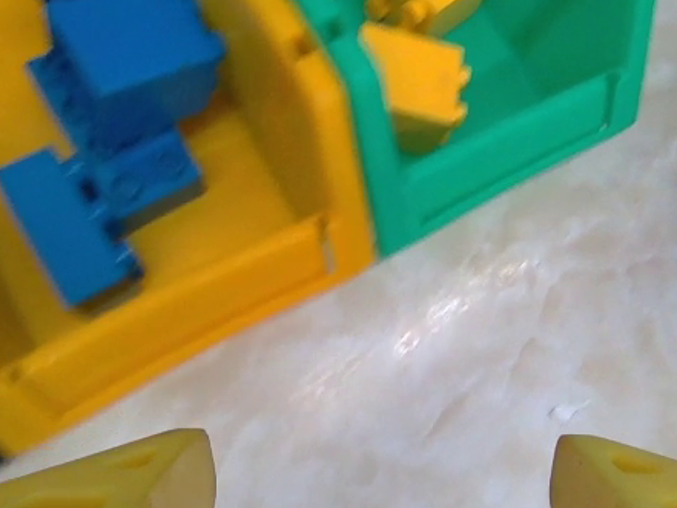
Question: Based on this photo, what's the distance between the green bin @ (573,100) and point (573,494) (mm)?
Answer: 165 millimeters

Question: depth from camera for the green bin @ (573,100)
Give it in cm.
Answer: 21.2 centimeters

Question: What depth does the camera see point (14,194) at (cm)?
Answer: 18.4 centimeters

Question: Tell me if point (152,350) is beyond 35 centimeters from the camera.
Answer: no

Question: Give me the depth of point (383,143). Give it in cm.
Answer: 17.4 centimeters

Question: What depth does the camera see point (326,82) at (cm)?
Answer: 16.0 centimeters

